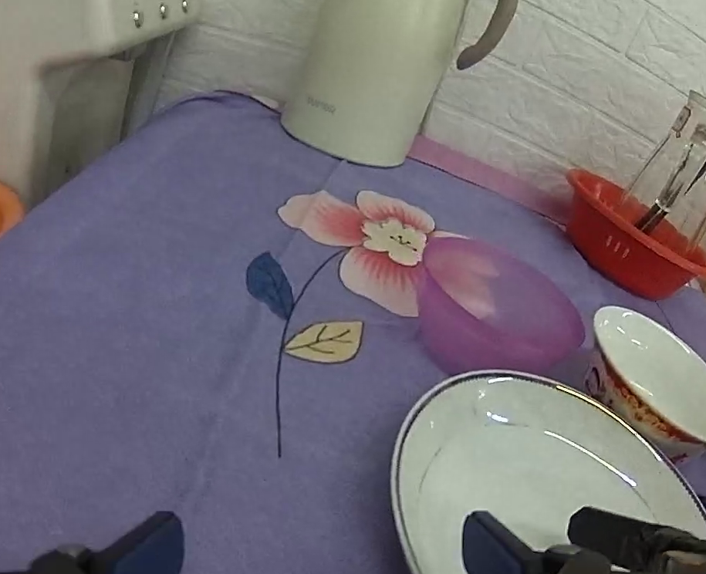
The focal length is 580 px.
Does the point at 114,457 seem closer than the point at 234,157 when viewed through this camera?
Yes

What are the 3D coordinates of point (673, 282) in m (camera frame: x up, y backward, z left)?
(0.015, -0.513, -0.319)

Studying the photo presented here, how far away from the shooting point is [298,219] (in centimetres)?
38.8

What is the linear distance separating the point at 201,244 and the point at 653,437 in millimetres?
271

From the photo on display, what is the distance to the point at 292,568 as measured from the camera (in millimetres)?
178

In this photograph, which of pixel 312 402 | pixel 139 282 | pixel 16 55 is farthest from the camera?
pixel 16 55

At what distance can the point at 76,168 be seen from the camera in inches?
22.49

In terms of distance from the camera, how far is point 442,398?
23.9 centimetres

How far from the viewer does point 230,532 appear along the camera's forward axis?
0.598 feet

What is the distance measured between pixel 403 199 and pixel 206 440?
32.8cm

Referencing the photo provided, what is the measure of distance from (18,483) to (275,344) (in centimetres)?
13.9

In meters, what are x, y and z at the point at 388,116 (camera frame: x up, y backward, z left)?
(0.158, -0.518, -0.033)

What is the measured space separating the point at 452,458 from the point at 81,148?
0.523 meters

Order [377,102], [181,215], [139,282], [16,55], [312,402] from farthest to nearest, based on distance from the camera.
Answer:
[377,102] > [16,55] > [181,215] > [139,282] > [312,402]

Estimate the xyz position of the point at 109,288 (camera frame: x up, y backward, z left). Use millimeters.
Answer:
(2, -266, 119)

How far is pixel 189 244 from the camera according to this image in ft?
1.053

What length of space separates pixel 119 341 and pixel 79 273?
5.4 cm

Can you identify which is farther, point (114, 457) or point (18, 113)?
point (18, 113)

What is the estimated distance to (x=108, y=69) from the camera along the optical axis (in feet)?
1.798

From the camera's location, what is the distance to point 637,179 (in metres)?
0.521

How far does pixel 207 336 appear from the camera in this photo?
0.262m

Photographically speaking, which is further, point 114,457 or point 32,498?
point 114,457

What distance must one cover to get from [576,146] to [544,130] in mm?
44
